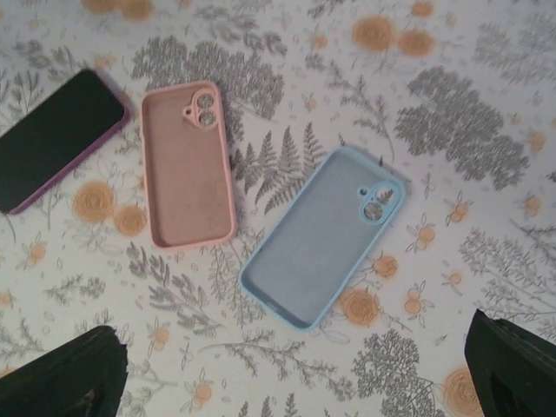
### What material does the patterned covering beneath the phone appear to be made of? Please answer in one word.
Fabric

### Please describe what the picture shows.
The picture shows a dark-screened smartphone, a pink phone case and a light blue phone case lying on a white surface with a grey and orange botanical print, with two dark gripper fingers at the lower corners.

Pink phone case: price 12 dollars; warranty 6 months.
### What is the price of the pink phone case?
The price of the pink phone case is 12 dollars.

### Distance from the jaw tips to the empty light blue case at (321, 234) along the approach axis? No need to be exact.
21 cm

